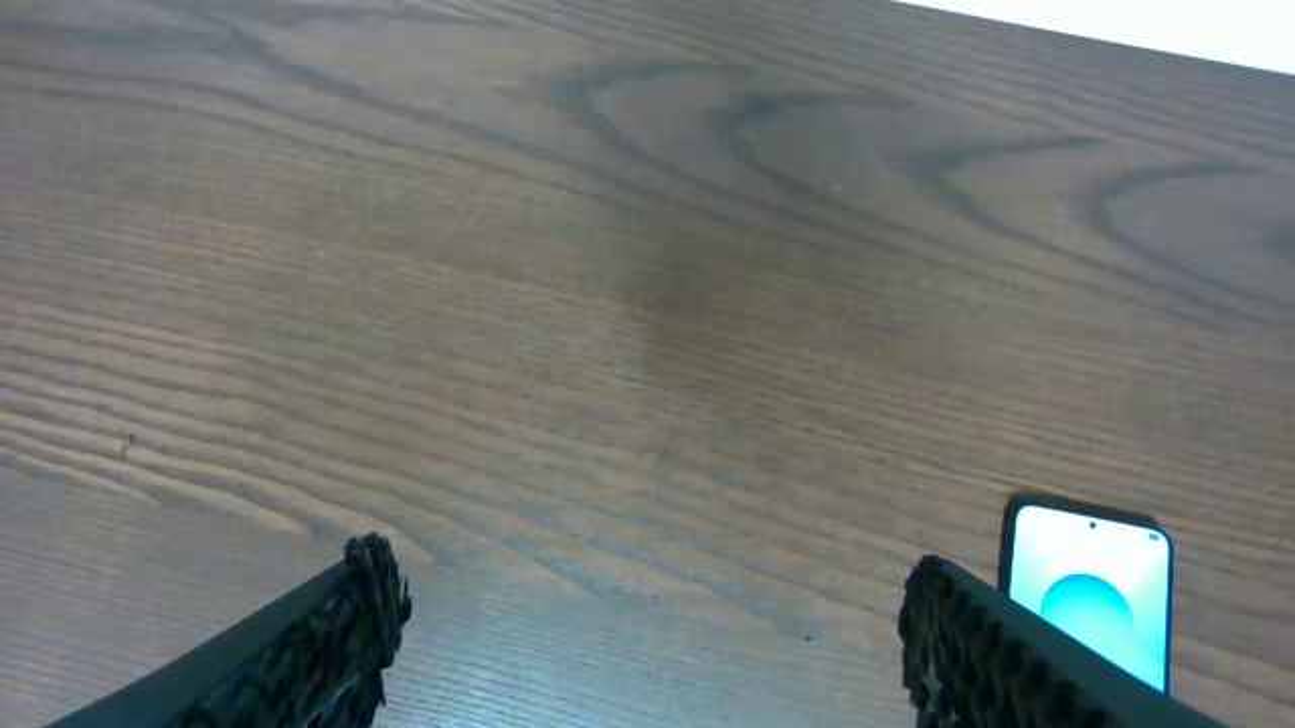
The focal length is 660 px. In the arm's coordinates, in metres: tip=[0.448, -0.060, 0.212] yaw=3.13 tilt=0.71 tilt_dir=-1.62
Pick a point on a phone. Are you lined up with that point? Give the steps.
Phone: pixel (1085, 555)
Where the gripper would land, going straight down: (630, 553)
Offset right in the picture ≈ 0.210 m
Offset up in the picture ≈ 0.001 m
Picture right, in the arm's axes = (cos(yaw), sin(yaw)) = (cos(3.13), sin(3.13)) = (-1.000, 0.012)
Picture up, in the arm's axes = (-sin(yaw), cos(yaw)) = (-0.012, -1.000)
Move = offset right × picture right + offset up × picture up = 0.210 × (-1.000, 0.012) + 0.001 × (-0.012, -1.000) = (-0.210, 0.002) m
Target = tip + move = (0.448, -0.060) + (-0.210, 0.002) = (0.238, -0.058) m
Length of the move = √((-0.210)² + 0.002²) = 0.210 m
Lined up (within 0.02 m)? 0.210 ≥ 0.02, so no
